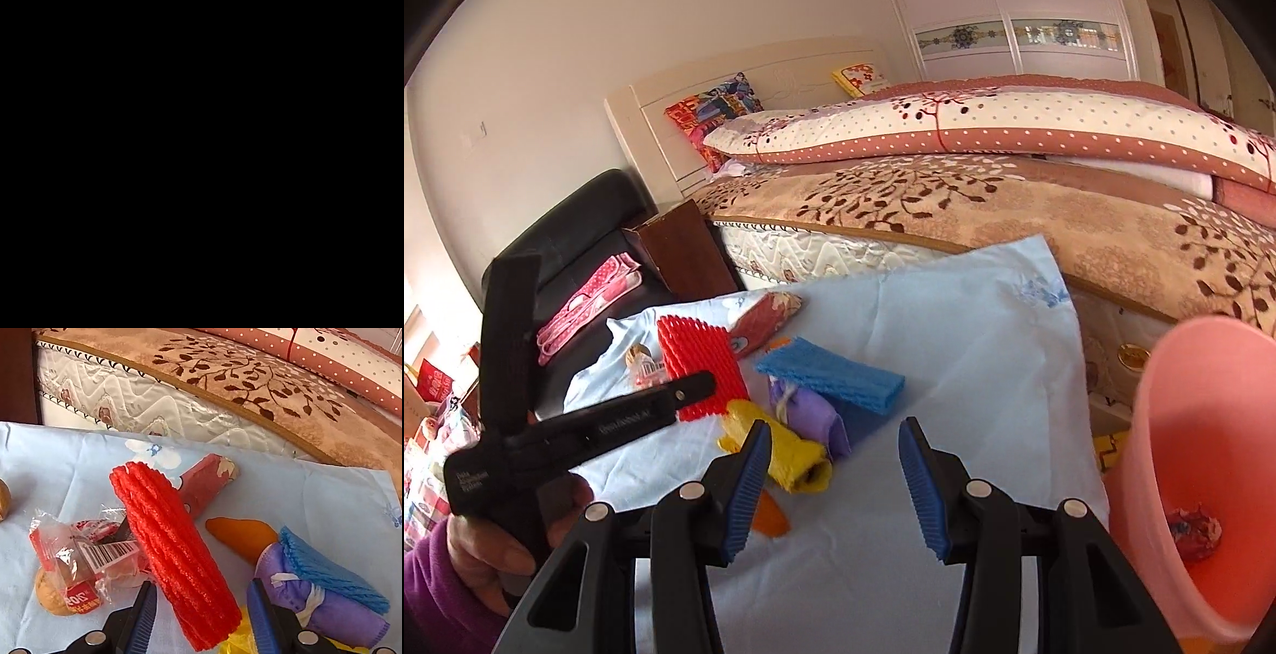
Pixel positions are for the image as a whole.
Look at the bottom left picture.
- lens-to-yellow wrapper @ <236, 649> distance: 12.8cm
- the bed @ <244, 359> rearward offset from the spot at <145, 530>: 37.6cm
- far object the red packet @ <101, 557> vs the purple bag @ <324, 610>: the purple bag
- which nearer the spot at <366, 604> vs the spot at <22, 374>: the spot at <366, 604>
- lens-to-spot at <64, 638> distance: 12.1cm
